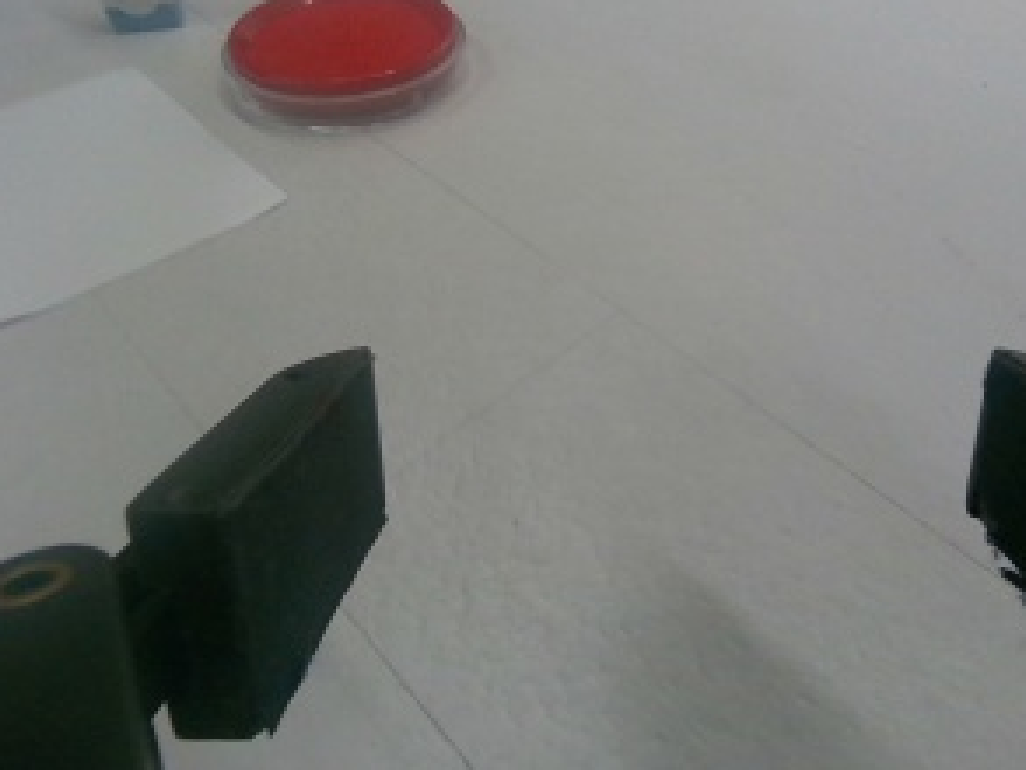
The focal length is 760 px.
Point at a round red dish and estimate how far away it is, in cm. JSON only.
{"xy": [344, 47], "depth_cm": 25.2}
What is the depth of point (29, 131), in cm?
23.7
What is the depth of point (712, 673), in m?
0.131
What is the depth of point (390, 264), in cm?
19.9
